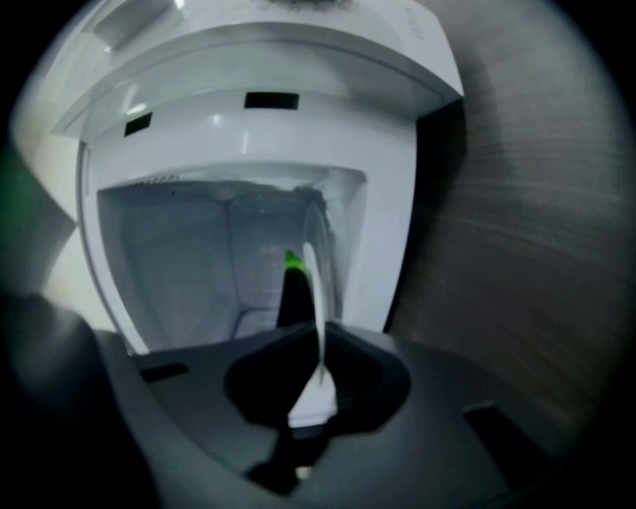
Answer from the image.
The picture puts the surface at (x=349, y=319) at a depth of 3.9 in.
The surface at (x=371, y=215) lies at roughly 3.0 in from the camera.
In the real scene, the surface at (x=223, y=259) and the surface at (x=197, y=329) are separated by 5.6 in, point to point.
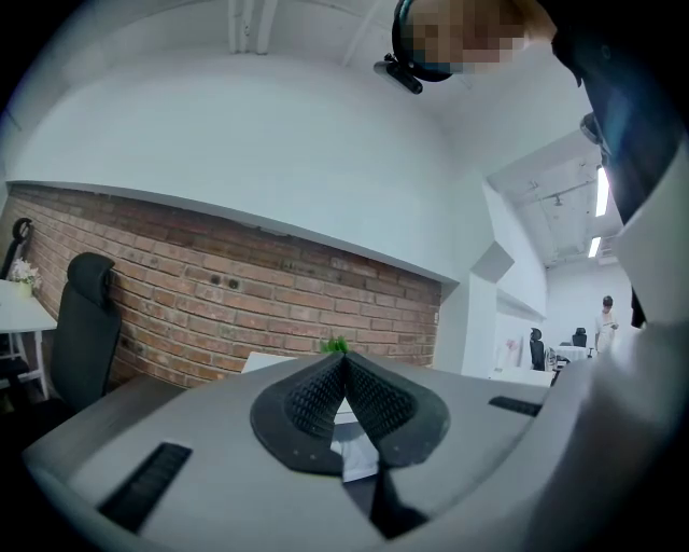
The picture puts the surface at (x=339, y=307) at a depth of 26.2 in.
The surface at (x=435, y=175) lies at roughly 34.6 in from the camera.
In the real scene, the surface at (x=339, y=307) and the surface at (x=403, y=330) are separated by 14.4 in, point to point.
